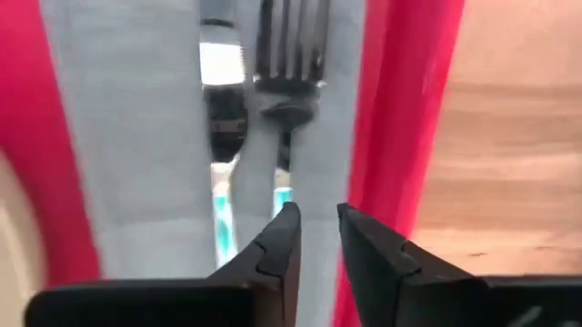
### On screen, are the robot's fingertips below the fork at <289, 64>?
Yes

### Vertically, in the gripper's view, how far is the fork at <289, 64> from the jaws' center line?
Up: 0.051 m

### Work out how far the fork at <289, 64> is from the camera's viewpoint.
0.118 m

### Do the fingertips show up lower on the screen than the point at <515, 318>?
No

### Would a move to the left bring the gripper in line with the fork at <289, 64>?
Yes

